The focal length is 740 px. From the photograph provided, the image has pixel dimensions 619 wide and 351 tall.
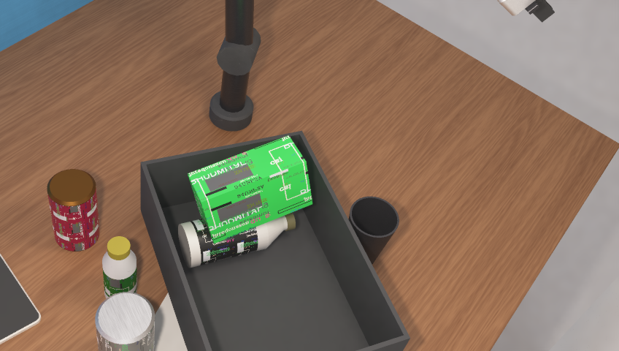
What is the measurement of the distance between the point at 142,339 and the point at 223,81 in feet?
1.62

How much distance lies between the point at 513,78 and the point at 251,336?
2.00 metres

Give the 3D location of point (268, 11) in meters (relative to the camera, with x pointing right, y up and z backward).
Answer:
(-0.085, 0.343, -1.546)

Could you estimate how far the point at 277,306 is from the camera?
110.6cm

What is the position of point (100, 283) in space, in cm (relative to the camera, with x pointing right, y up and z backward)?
(-30.6, -15.8, -108.3)

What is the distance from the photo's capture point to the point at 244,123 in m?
1.31

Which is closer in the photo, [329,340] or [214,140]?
[329,340]

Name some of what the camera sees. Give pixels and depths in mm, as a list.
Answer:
- bottle (119, 268): 996 mm
- box (251, 189): 1048 mm
- cup (374, 223): 1173 mm
- can (125, 323): 931 mm

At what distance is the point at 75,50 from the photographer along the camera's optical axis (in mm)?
1377

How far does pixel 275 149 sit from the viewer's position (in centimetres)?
108.4

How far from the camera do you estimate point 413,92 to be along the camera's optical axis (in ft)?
4.80

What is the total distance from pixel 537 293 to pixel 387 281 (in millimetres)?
1148

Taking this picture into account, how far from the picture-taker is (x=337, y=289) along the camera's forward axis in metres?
1.14

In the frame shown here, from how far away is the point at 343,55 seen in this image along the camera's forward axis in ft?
4.91

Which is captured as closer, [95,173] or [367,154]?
[95,173]

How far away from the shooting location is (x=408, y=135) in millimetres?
1385

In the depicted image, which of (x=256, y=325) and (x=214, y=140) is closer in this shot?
(x=256, y=325)

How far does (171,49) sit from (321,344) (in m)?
0.66
